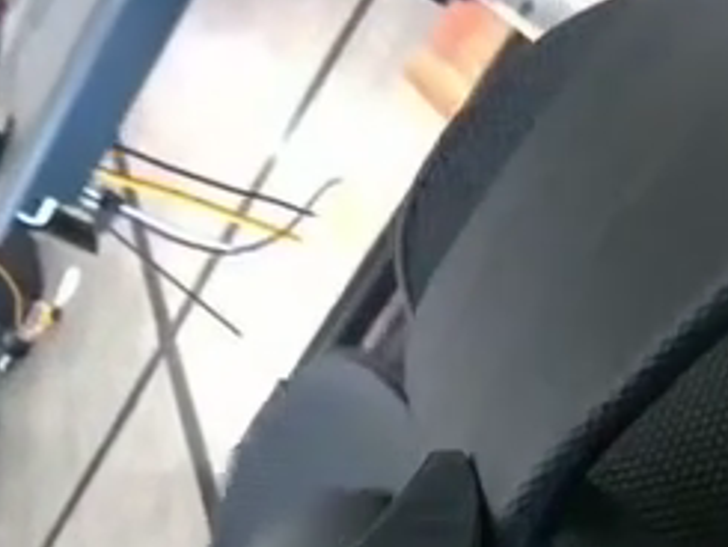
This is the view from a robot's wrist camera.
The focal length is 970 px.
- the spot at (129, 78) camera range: 732 millimeters
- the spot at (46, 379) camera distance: 3585 millimeters
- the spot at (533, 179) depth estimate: 118 millimeters
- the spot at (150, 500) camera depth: 2573 millimeters
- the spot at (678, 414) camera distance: 136 millimeters
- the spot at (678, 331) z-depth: 80 millimeters
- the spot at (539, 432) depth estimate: 89 millimeters
